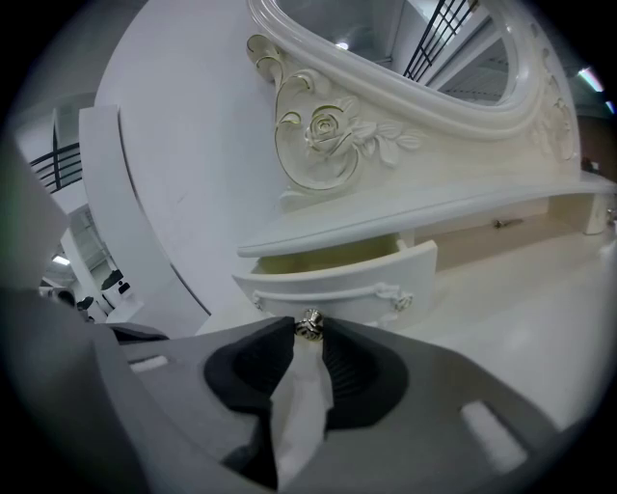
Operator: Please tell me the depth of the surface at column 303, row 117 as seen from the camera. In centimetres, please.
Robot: 17.0 cm
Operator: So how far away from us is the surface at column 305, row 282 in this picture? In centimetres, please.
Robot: 10.7 cm
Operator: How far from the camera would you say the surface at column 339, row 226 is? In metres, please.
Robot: 0.103 m
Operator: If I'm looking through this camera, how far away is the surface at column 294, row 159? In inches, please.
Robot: 8.1 in
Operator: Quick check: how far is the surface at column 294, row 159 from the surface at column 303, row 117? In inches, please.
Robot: 2.6 in
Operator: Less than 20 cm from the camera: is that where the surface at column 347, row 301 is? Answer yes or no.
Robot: yes
